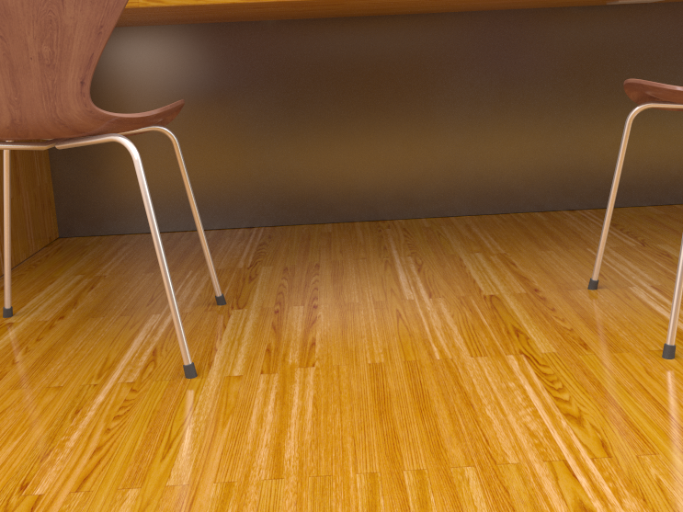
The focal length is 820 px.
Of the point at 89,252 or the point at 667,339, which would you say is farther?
the point at 89,252

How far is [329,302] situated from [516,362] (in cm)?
45

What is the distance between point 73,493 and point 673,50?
1.92 m

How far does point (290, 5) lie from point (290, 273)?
0.56 m

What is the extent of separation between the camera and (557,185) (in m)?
2.26

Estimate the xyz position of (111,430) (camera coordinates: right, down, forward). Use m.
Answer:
(-0.30, 0.22, 1.07)

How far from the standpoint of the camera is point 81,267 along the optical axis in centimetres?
193

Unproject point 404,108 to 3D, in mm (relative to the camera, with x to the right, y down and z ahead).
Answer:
(173, -401, 2203)

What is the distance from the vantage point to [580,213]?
7.31ft

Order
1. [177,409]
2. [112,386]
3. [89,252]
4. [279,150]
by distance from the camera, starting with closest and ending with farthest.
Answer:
[177,409] → [112,386] → [89,252] → [279,150]

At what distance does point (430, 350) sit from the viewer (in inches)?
50.5

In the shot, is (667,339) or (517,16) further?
(517,16)

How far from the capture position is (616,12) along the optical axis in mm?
2148

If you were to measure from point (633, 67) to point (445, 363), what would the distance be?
134 cm

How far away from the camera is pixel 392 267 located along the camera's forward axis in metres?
1.79

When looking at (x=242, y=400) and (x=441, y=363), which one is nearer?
(x=242, y=400)

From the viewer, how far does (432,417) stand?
1.05 m

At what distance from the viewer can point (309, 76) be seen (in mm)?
2179

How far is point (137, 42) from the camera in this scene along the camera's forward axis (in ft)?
7.06

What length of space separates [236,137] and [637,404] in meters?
1.44

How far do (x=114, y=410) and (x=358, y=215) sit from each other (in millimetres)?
1237

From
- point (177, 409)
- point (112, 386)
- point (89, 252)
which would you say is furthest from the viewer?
point (89, 252)

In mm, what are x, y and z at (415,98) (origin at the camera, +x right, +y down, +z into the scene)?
(200, -428, 2198)
